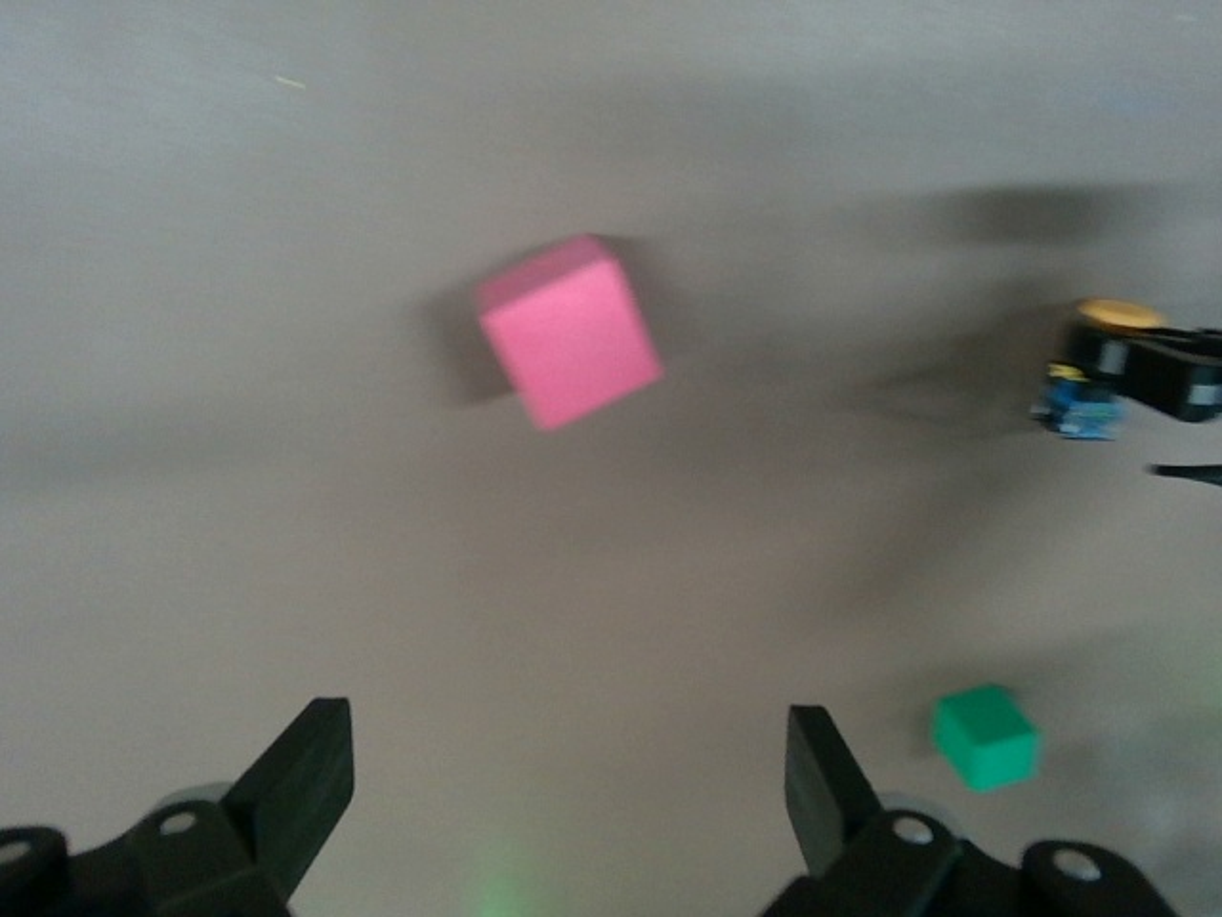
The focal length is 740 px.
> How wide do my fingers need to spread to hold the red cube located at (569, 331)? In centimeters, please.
6.4cm
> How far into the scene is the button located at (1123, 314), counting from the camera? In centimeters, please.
41.8cm
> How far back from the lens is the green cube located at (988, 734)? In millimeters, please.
534mm
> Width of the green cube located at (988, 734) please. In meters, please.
0.067m
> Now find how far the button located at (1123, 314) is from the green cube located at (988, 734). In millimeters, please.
305mm
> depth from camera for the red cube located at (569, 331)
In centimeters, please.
31.7cm
